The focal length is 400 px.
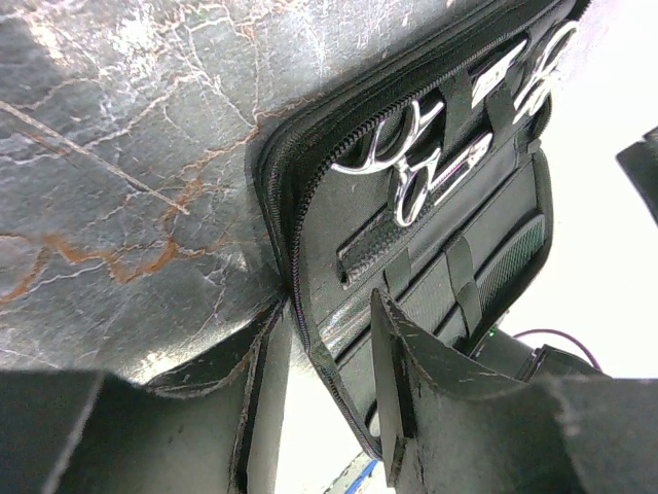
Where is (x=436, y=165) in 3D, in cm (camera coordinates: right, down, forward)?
(4.3, -3.5, 17.2)

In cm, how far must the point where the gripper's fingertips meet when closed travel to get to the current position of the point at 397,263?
5.4

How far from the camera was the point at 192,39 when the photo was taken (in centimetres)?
8.1

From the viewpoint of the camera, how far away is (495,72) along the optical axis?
0.160 meters

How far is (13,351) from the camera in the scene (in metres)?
0.083

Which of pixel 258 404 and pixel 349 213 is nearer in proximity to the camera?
pixel 258 404

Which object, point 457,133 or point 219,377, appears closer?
point 219,377

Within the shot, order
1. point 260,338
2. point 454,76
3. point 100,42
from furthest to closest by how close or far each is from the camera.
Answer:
point 454,76, point 260,338, point 100,42

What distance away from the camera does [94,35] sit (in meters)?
0.068

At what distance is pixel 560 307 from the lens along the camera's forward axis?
0.750m

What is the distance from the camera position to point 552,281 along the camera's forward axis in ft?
2.448

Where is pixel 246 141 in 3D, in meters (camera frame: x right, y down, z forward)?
(-0.023, -0.027, 0.103)

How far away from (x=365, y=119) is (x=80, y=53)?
6.7cm

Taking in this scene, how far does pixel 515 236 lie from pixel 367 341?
0.155 meters

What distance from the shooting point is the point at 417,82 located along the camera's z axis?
0.399 ft

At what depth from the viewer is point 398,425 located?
82 millimetres

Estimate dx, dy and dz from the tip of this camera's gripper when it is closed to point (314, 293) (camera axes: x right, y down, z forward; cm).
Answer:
(-0.6, -0.1, 0.3)

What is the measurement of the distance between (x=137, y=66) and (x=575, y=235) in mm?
754

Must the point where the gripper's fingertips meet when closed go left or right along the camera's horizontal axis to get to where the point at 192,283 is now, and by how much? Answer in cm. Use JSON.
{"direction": "left", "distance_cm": 3.8}

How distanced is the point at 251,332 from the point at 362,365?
0.372ft

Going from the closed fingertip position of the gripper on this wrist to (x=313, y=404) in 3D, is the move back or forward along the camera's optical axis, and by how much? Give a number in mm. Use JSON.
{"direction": "forward", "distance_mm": 70}

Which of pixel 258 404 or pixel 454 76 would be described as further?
pixel 454 76

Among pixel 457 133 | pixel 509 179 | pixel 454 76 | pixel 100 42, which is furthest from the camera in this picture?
pixel 509 179

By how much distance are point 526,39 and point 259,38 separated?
128mm

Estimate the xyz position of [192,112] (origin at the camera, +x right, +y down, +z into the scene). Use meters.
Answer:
(-0.031, -0.030, 0.088)

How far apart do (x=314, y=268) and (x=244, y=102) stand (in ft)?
0.216

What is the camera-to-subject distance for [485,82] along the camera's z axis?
0.522ft
